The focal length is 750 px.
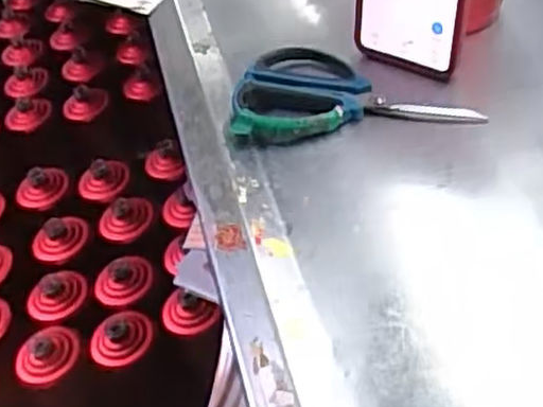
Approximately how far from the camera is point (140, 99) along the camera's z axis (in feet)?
4.159

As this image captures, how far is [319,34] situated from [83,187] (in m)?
0.560

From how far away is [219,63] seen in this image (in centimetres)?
58.1

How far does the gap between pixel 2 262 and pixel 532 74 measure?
75.1 centimetres

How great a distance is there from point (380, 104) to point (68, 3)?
3.563ft

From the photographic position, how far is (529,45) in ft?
2.046

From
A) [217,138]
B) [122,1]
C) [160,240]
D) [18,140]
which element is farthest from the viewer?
[18,140]

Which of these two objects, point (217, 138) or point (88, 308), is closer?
point (217, 138)

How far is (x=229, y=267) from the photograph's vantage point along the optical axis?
1.379ft

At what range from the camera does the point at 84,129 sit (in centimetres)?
128.1

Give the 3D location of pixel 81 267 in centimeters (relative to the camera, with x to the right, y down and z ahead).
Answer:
(-24.5, 8.3, 101.7)

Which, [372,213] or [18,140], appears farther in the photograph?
[18,140]

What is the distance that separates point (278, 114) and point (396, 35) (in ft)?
0.337

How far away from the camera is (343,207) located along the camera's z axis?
444 mm

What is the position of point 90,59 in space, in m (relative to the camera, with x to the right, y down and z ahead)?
(-0.320, -0.258, 1.375)

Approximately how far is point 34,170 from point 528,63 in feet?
2.504

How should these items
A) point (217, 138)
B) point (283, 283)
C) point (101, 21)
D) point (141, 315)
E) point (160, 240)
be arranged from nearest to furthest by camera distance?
point (283, 283), point (217, 138), point (141, 315), point (160, 240), point (101, 21)

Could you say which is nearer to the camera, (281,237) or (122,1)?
(281,237)

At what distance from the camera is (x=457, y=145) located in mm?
460

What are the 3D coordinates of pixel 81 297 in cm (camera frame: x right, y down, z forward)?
(-23.8, 11.8, 98.8)

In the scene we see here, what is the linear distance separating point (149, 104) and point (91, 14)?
0.873ft

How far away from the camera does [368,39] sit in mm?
532

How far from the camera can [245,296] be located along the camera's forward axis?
0.407m
